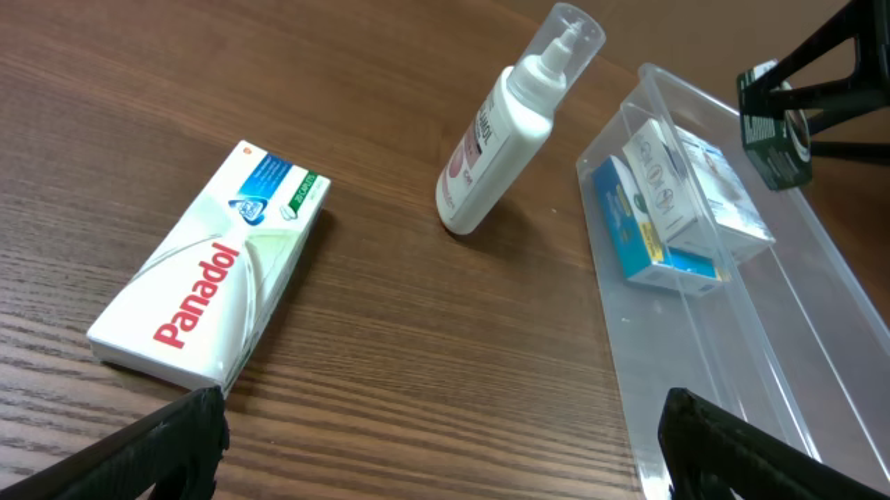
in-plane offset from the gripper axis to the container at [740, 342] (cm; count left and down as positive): [-14.1, 6.1]
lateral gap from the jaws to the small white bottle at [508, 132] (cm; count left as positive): -3.2
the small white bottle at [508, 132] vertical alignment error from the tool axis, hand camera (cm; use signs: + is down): -2.4
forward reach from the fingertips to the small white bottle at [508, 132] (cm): 16.6
